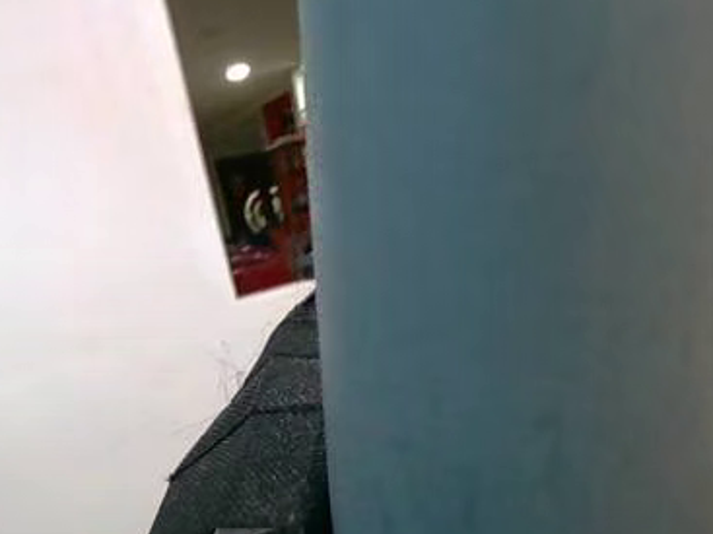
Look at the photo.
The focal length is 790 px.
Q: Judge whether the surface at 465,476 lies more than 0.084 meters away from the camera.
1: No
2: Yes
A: 1
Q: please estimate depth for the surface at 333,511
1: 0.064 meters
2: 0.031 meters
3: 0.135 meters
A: 1
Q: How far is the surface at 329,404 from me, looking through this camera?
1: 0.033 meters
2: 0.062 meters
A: 2
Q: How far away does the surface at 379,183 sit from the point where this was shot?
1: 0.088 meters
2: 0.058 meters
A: 2
